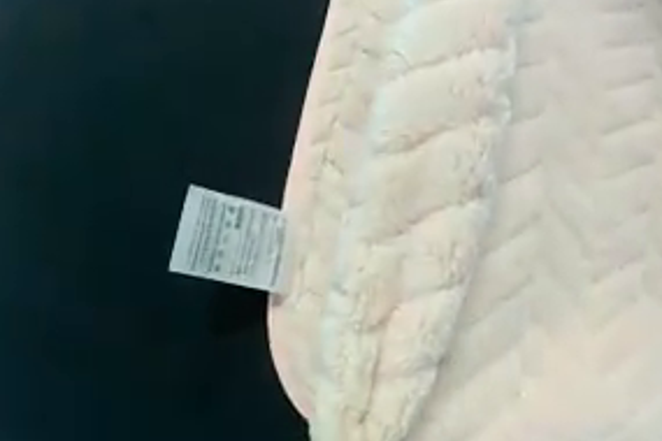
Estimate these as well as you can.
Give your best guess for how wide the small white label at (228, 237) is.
Approximately 3.8 cm
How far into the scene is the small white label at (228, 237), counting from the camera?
Approximately 17.4 cm
